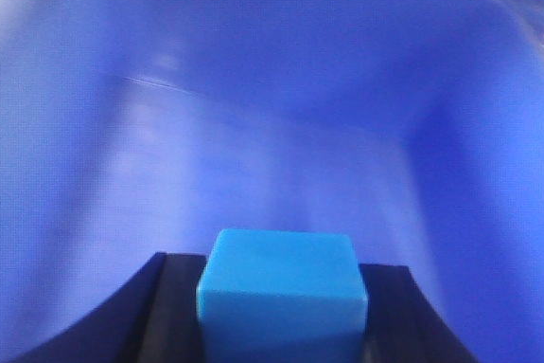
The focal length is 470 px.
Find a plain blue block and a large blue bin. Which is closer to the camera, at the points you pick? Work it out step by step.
Plain blue block: pixel (281, 309), depth ≈ 9.2 cm
Large blue bin: pixel (263, 138), depth ≈ 44.2 cm
Comparison: 9.2 < 44.2
Answer: plain blue block
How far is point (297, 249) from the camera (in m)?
0.10
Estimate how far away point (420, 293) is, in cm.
10.2
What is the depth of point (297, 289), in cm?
9.2
